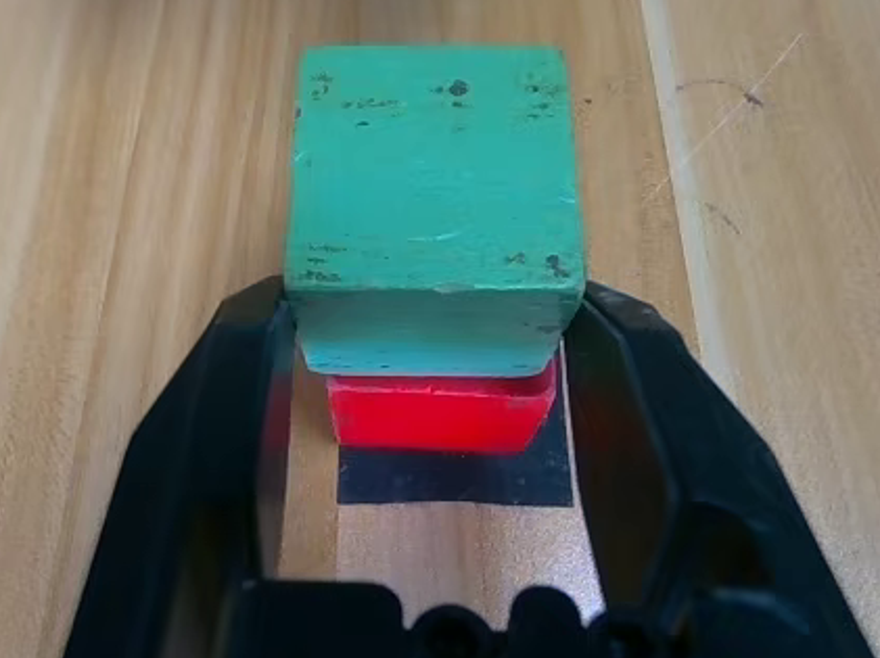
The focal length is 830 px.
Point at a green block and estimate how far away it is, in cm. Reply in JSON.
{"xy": [429, 207], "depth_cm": 10.7}
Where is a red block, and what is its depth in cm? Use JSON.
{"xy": [442, 412], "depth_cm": 15.0}
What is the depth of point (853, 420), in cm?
17.5
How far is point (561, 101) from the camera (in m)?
0.112
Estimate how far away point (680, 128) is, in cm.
21.4
